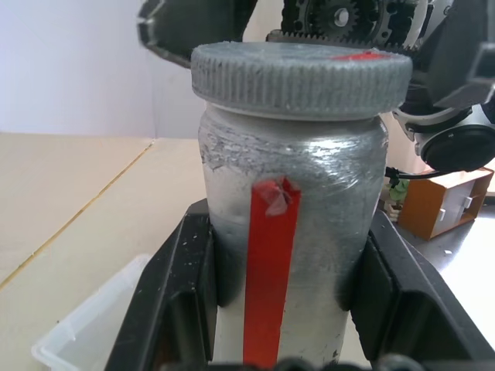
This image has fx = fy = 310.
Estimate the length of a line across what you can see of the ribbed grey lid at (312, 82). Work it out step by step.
Real span ≈ 4.3 cm
Opposite edges: (192, 75), (406, 88)
Apparent span = √((406 − 192)² + (88 − 75)²) = 214 px
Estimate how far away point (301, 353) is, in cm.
7.9
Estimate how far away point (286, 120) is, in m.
0.06
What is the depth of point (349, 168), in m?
0.06
